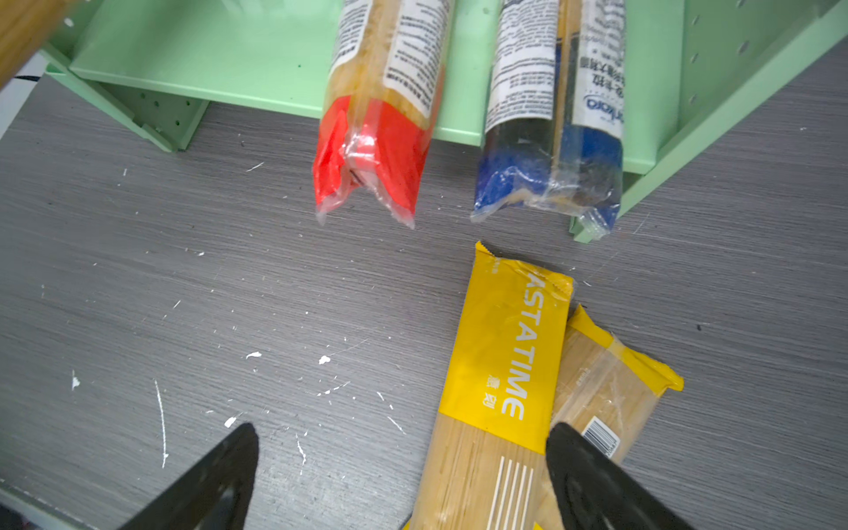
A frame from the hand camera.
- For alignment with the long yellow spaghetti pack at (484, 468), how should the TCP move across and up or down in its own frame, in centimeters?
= 5.8 to the right, 12.8 down
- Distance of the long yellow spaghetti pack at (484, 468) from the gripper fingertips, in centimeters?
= 15.5
